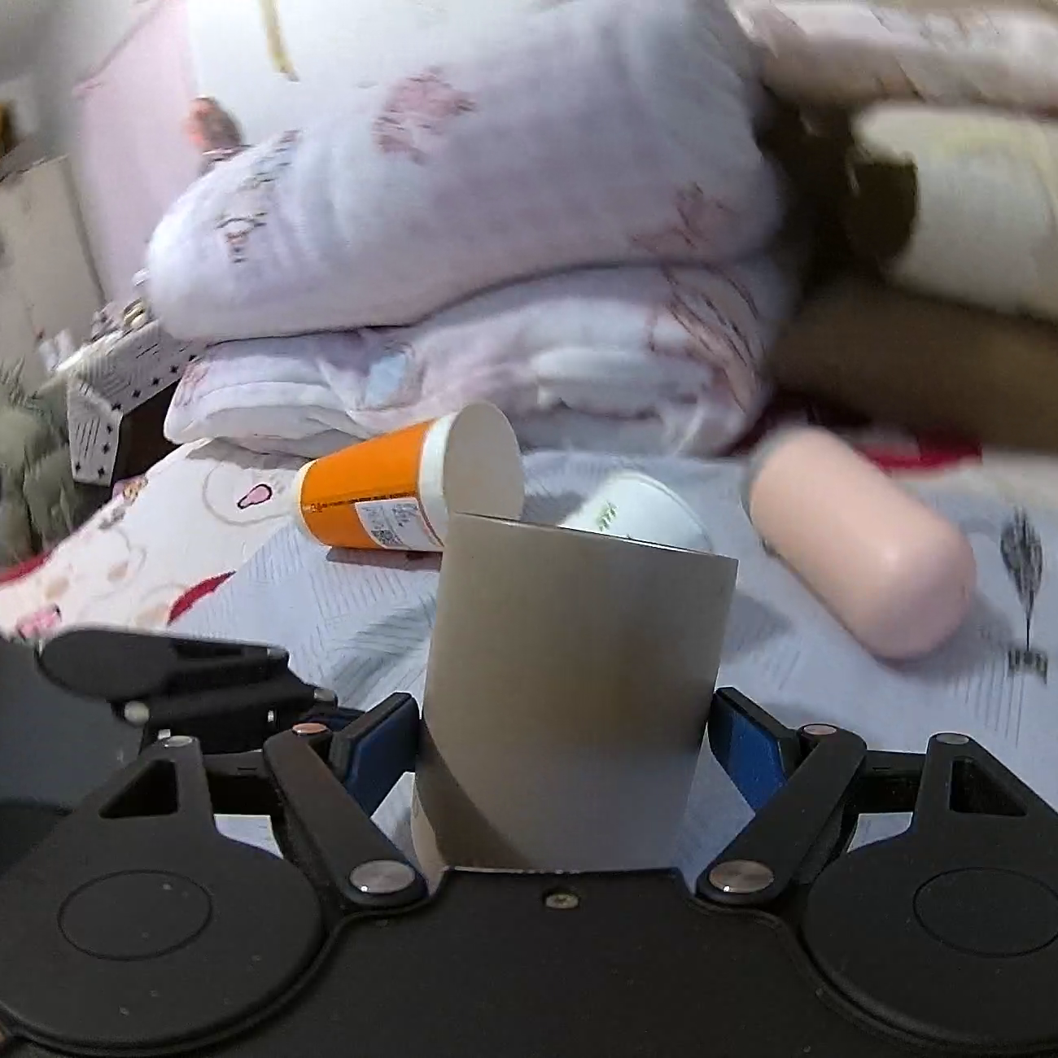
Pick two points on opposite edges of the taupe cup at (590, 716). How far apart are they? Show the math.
True span ~ 6.0 cm
Edges: (425, 693), (703, 732)
Span in pixels = sqrt((703 - 425)**2 + (732 - 693)**2) = 281 px
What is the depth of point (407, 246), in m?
0.37
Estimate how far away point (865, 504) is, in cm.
21.9
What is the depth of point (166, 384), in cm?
100.1
